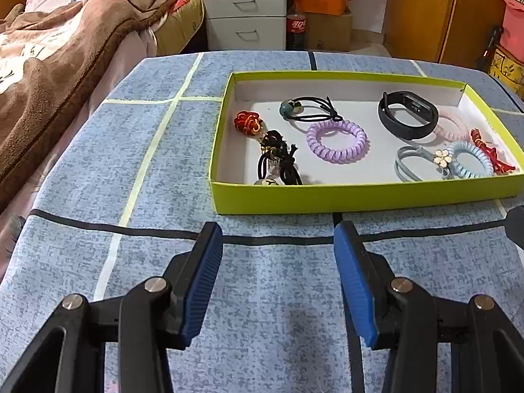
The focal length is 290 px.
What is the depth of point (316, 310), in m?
0.151
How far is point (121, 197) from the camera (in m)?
0.206
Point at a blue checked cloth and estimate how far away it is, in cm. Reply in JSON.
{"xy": [269, 371], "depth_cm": 12.3}
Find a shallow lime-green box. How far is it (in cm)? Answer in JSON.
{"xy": [258, 91], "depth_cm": 29.8}
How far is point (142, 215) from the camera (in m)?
0.196
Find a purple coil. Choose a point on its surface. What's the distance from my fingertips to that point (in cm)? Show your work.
Where the fingertips would meet: at (276, 229), depth ≈ 13.1 cm
Purple coil: at (350, 128), depth ≈ 26.0 cm
Forward = object depth − fingertip depth = 26.0 − 13.1 = 12.9 cm
Right of the fingertips ≈ 6.8 cm
Down from the fingertips ≈ -5.8 cm
Total distance = √(forward² + right² + down²) = √(12.9² + 6.8² + (-5.8)²) = 15.7 cm
